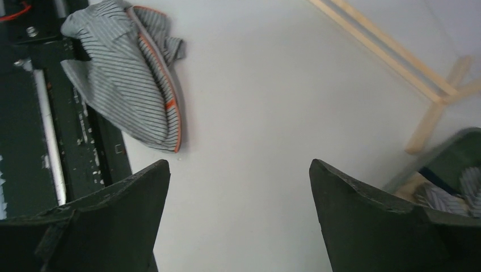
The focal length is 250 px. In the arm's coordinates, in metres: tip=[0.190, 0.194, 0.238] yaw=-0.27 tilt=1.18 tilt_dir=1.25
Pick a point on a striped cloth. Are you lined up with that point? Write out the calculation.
Striped cloth: pixel (122, 81)
Going straight down, the gripper lands at: (221, 189)
Gap right in the image ≈ -0.154 m
Gap up in the image ≈ 0.154 m
Image right, in the arm's axes = (cos(yaw), sin(yaw)) = (cos(-0.27), sin(-0.27)) = (0.964, -0.267)
Image up, in the arm's axes = (-sin(yaw), cos(yaw)) = (0.267, 0.964)
Move = gap right × image right + gap up × image up = -0.154 × (0.964, -0.267) + 0.154 × (0.267, 0.964) = (-0.107, 0.190) m
Goal = tip + move = (0.190, 0.194) + (-0.107, 0.190) = (0.083, 0.384) m
Distance to move = √((-0.107)² + 0.190²) = 0.218 m
Lined up (within 0.02 m)? 0.218 ≥ 0.02, so no
